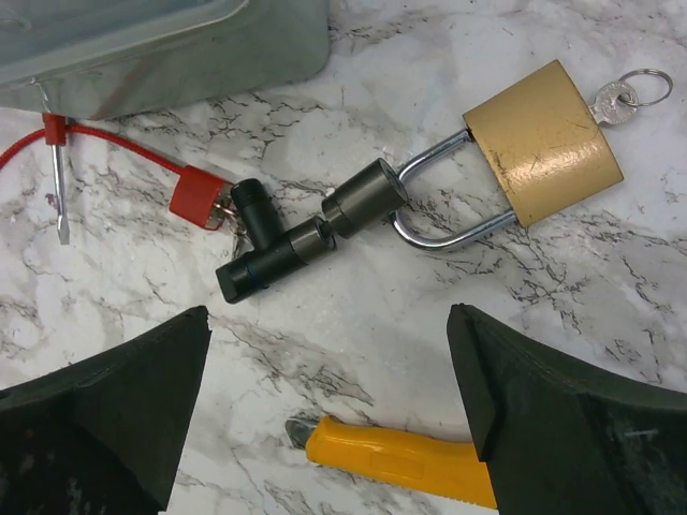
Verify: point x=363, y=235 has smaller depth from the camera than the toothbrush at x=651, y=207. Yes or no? No toothbrush in view
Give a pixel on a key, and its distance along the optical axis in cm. x=614, y=100, 20.1 centimetres
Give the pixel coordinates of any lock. x=542, y=141
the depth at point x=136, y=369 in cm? 9.9
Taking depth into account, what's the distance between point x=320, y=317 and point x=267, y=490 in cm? 13.0
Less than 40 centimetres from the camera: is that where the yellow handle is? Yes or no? Yes
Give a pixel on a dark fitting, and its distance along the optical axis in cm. x=312, y=230, 23.7 centimetres
